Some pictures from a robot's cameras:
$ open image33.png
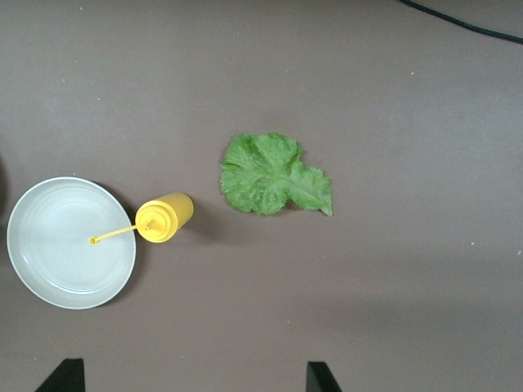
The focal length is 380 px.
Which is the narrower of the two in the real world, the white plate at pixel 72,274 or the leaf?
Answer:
the leaf
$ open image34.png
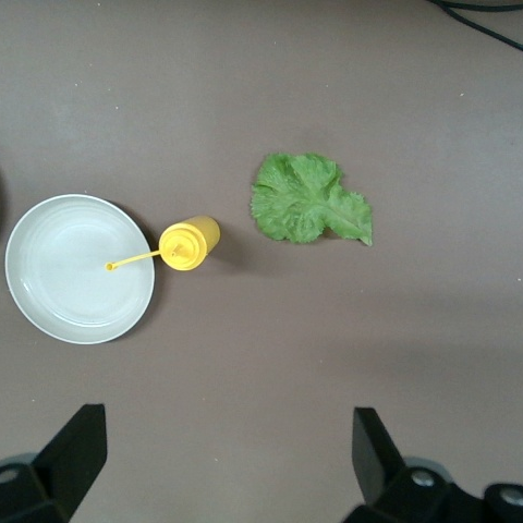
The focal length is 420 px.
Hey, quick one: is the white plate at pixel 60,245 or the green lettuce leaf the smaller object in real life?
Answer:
the green lettuce leaf
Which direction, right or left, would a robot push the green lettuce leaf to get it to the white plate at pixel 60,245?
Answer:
left
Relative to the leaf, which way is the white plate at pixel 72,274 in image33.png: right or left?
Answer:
left
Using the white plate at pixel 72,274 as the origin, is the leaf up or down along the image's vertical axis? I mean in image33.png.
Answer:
up
